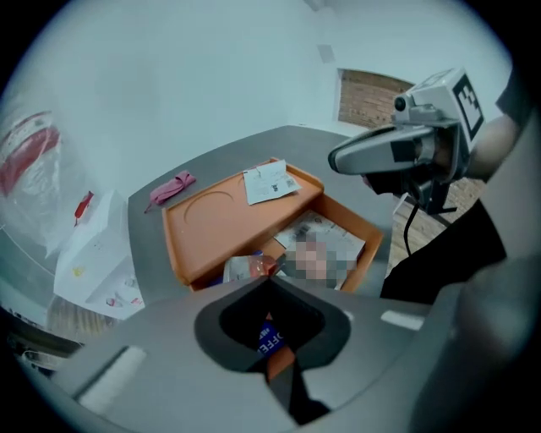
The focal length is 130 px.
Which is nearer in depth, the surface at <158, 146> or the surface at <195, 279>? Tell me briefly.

The surface at <195, 279>, it seems.

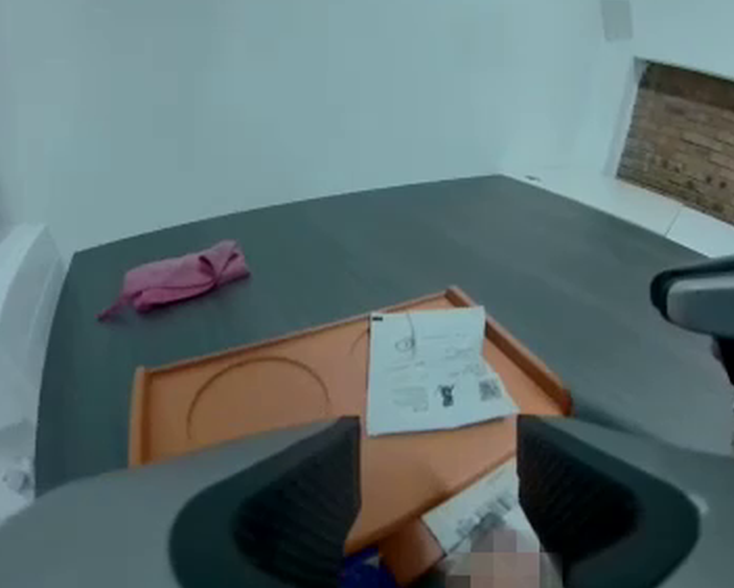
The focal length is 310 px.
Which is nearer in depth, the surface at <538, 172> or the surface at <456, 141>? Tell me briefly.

The surface at <456, 141>, it seems.

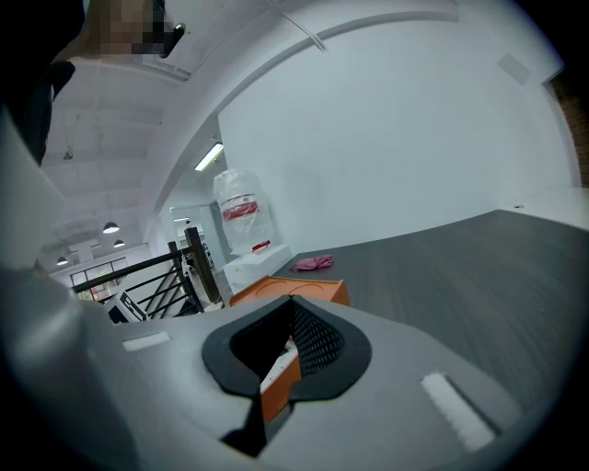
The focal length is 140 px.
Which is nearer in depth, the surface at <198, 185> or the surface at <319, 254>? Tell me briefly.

The surface at <319, 254>, it seems.

